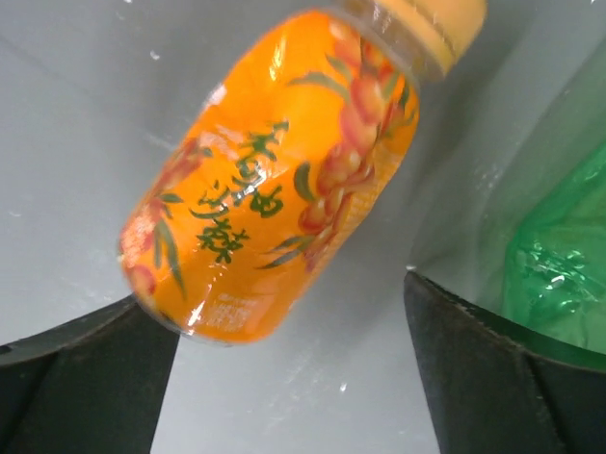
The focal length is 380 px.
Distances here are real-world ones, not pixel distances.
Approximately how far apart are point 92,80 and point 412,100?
12.8cm

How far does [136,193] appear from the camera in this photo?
16.6 cm

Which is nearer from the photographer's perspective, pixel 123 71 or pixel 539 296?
pixel 539 296

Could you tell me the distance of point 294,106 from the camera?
0.281 feet

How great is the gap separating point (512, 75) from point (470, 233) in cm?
5.6

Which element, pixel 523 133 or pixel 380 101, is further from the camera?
pixel 523 133

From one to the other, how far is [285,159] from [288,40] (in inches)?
1.18

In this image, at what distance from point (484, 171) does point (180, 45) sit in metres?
0.120

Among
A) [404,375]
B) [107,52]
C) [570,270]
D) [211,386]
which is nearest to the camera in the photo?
[570,270]

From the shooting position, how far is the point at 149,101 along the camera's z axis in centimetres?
15.0

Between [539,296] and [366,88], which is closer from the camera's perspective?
[366,88]

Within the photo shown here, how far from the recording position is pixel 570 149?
0.126 m

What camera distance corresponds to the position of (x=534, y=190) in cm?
13.3

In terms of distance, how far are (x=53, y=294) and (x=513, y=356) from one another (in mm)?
213

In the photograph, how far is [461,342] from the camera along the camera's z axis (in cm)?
9.8

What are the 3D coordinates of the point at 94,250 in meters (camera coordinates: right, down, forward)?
(-0.101, 0.011, 0.182)

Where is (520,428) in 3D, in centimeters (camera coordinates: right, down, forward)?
(4.3, 3.9, 7.2)

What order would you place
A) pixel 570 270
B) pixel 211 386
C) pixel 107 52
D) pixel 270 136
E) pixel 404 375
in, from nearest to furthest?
pixel 270 136 < pixel 570 270 < pixel 107 52 < pixel 404 375 < pixel 211 386

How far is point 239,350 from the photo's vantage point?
0.186 meters

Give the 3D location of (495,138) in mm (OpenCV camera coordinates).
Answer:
(67, -31, 130)

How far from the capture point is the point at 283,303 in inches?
3.87

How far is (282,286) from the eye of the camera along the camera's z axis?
9.4 cm
